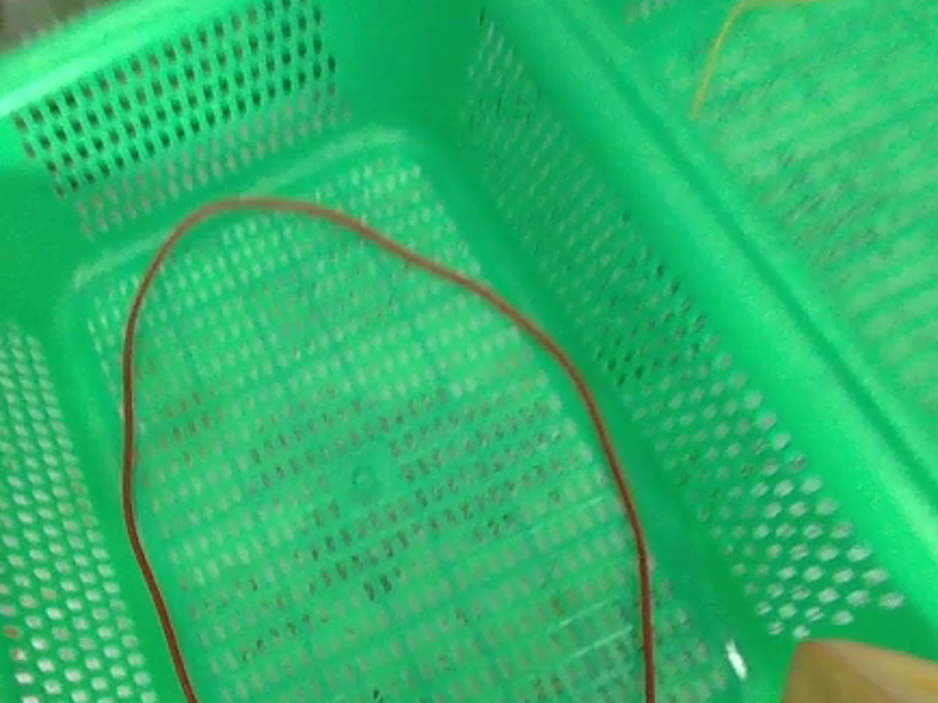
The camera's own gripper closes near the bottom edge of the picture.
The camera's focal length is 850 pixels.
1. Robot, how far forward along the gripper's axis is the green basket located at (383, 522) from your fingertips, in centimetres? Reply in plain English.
Along the tool axis, the green basket located at (383, 522) sits beyond the tool tip by 20.5cm.
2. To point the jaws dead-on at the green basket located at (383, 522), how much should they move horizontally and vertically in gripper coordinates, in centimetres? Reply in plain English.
The in-plane displacement from the gripper axis to the green basket located at (383, 522) amounts to 0.3cm right and 12.1cm down.
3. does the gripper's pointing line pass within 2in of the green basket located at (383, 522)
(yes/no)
no
